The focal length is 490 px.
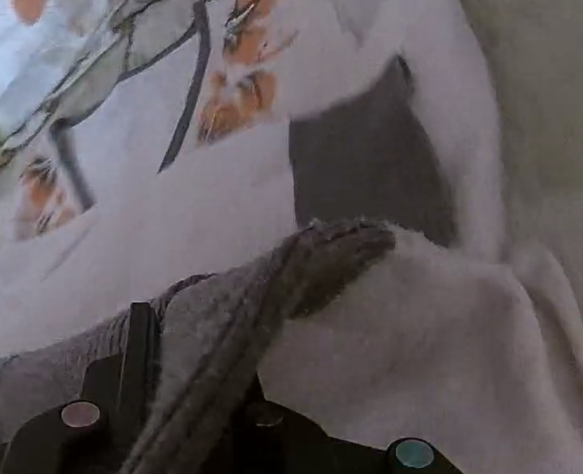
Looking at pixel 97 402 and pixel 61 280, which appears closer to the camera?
pixel 97 402

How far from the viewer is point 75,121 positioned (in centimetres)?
36.2

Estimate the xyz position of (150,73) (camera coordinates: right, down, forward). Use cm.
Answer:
(-9.7, -11.5, 32.1)

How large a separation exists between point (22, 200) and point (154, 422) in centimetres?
36.5

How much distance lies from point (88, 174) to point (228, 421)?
0.289 metres

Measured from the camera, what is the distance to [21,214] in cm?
36.6

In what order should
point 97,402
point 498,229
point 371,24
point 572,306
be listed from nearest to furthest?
point 97,402
point 572,306
point 498,229
point 371,24

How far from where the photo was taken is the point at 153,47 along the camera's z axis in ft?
1.078

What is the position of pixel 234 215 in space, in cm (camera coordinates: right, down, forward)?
(-2.8, -1.1, 24.2)

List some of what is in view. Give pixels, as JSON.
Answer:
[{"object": "grey band", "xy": [248, 302]}]

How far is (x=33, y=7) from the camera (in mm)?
330

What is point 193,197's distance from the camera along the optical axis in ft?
0.852

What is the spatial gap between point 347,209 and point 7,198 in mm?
339

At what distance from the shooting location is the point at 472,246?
17.9 cm

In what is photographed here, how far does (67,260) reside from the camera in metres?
0.306

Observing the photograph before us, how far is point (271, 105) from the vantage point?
0.830ft

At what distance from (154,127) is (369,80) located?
0.147m

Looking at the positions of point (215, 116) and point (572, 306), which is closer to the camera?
point (572, 306)
